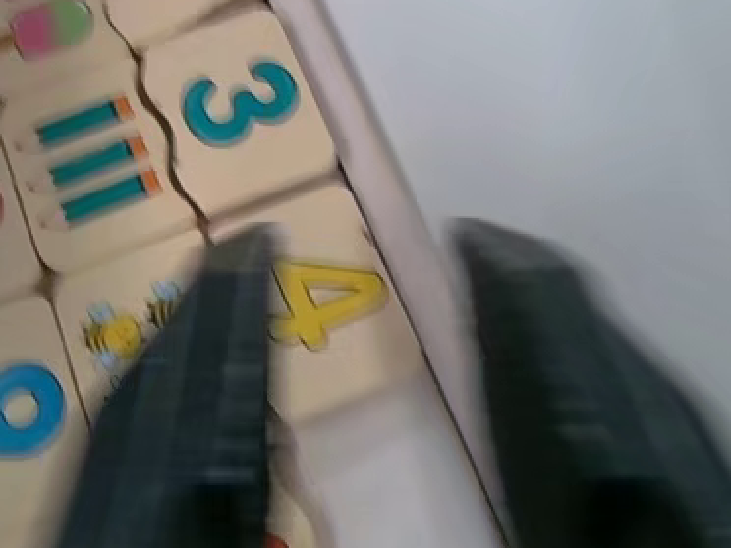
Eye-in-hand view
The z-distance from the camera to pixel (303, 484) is 4.9in.
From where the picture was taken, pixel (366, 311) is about 5.2in away.
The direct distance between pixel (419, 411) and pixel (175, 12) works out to 3.3in.
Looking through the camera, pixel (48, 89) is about 5.3in away.
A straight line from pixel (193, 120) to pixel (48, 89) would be 1.1in long.
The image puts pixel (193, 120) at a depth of 5.3in.
